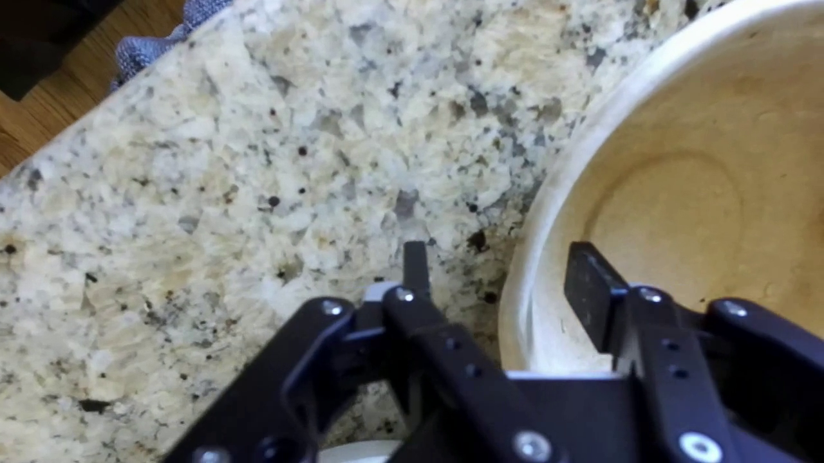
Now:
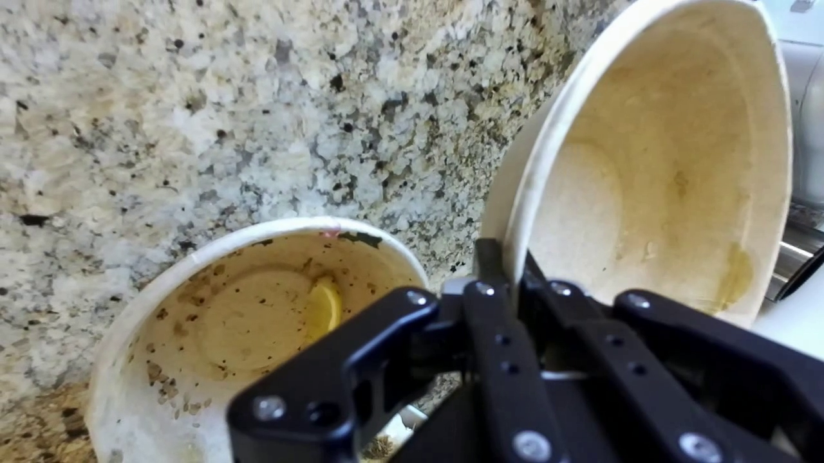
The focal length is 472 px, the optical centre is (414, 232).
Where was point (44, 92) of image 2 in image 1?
[115, 262]
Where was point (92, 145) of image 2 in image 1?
[164, 321]
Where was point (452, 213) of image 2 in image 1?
hidden
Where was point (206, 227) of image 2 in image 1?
hidden
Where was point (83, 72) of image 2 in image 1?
[160, 239]
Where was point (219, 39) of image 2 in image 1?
[323, 193]
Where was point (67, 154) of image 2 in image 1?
[135, 332]
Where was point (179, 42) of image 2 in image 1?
[274, 200]
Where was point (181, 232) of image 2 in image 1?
hidden
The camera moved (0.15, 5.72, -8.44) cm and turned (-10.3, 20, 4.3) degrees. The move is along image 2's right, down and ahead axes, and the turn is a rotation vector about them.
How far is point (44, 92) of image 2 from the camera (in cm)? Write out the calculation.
Match in image 1: (115, 262)
Lens distortion: small
With the camera's turn undone = (115, 262) rotated by (10.3, -20, -4.3) degrees = (-196, 210)
Parallax in x = -196 − 44 = -240 px
Pixels from centre = -196 − 414 = -610 px
Depth = (focal length × move right − pixels from centre × move ahead) ÷ parallax = (472 × 0.15 − (-610) × (-8.44)) ÷ (-240) = (70.8 − 5148.4) ÷ (-240) = -5077.6 ÷ (-240) = 21.2 cm
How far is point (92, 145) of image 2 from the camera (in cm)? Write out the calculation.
Match in image 1: (164, 321)
Lens distortion: small
With the camera's turn undone = (164, 321) rotated by (10.3, -20, -4.3) degrees = (-89, 279)
Parallax in x = -89 − 92 = -181 px
Pixels from centre = -89 − 414 = -503 px
Depth = (focal length × move right − pixels from centre × move ahead) ÷ parallax = (472 × 0.15 − (-503) × (-8.44)) ÷ (-181) = (70.8 − 4245.32) ÷ (-181) = -4174.52 ÷ (-181) = 23.1 cm
